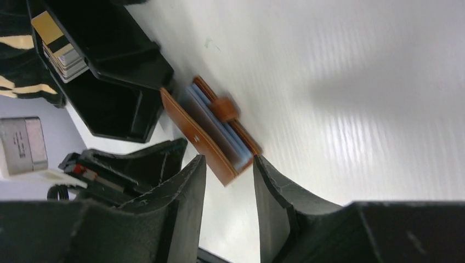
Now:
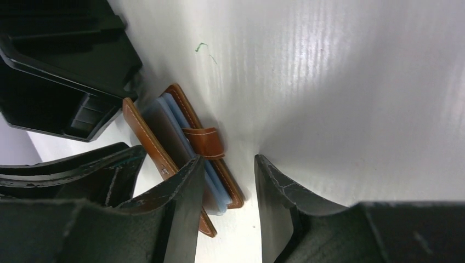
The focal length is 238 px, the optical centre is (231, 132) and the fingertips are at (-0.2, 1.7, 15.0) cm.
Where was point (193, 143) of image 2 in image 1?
[215, 112]
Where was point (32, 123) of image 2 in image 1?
[105, 133]
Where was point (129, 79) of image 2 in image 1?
[166, 84]
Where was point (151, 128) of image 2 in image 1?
[185, 109]
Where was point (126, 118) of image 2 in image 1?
[166, 109]
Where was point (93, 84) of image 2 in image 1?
[141, 84]
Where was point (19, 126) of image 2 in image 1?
[97, 135]
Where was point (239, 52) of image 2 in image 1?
[235, 39]
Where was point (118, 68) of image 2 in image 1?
[157, 74]
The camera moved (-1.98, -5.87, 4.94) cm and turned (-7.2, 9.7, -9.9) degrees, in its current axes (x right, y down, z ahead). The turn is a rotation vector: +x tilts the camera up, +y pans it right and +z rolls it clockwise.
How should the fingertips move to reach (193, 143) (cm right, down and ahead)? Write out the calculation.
Same point in image 1: (215, 112)
Lens distortion: small
With the camera's turn undone = (215, 112) rotated by (7.2, -9.7, 9.9) degrees = (180, 74)
Parallax in y = 74 - 143 = -69 px
Pixels from centre = 74 - 132 = -58 px
Depth = (focal length * move down - pixels from centre * move ahead) / parallax = (238 * (-5.87) - (-58) * 4.94) / (-69) = (-1397.06 - (-286.52)) / (-69) = -1110.54 / (-69) = 16.1 cm
Right of the camera = (x - centre x) * depth / focal length = (193 - 231) * 16.1 / 238 = -2.6 cm
Down from the camera = (y - centre y) * depth / focal length = (143 - 132) * 16.1 / 238 = 0.7 cm
From the fingertips = (right, down, depth) - fingertips = (-2.6, 0.7, 16.1) - (-0.2, 1.7, 15.0) = (-2.4, -1.0, 1.1) cm
Between the fingers? maybe
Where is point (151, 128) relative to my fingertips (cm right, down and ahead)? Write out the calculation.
Same point in image 1: (185, 109)
Lens distortion: small
With the camera's turn undone = (185, 109) rotated by (7.2, -9.7, 9.9) degrees = (148, 65)
Parallax in y = 65 - 128 = -63 px
Pixels from centre = 65 - 132 = -67 px
Depth = (focal length * move down - pixels from centre * move ahead) / parallax = (238 * (-5.87) - (-67) * 4.94) / (-63) = (-1397.06 - (-330.98)) / (-63) = -1066.08 / (-63) = 16.9 cm
Right of the camera = (x - centre x) * depth / focal length = (151 - 231) * 16.9 / 238 = -5.7 cm
Down from the camera = (y - centre y) * depth / focal length = (128 - 132) * 16.9 / 238 = -0.3 cm
From the fingertips = (right, down, depth) - fingertips = (-5.7, -0.3, 16.9) - (-0.2, 1.7, 15.0) = (-5.5, -2.0, 1.9) cm
Between the fingers? no
